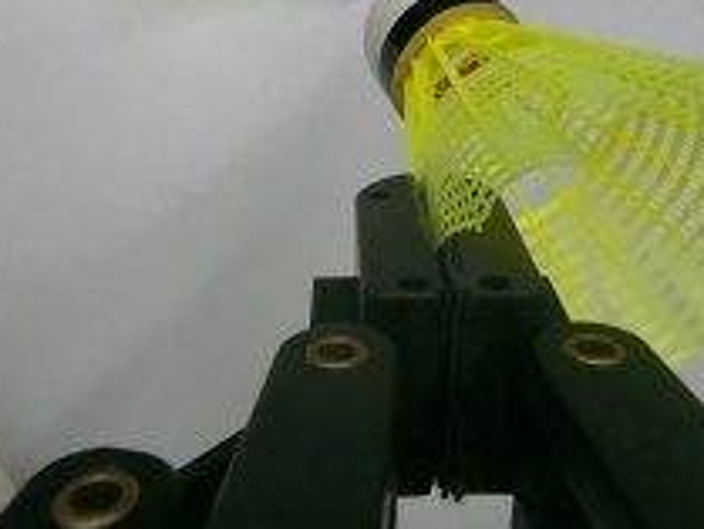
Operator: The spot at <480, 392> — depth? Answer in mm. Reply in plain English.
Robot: Estimated at 85 mm.
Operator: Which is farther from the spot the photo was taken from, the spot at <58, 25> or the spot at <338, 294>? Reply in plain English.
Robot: the spot at <58, 25>
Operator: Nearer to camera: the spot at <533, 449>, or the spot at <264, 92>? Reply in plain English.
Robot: The spot at <533, 449> is the nearer one.
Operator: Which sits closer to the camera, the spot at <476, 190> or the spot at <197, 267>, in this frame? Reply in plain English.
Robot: Pretty sure it's the spot at <476, 190>.
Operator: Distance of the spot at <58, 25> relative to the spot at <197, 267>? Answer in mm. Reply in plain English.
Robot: Close to 93 mm.
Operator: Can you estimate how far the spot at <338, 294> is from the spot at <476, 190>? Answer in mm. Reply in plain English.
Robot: My estimate is 24 mm.
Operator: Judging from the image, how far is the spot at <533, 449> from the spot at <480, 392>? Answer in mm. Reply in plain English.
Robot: Close to 9 mm.
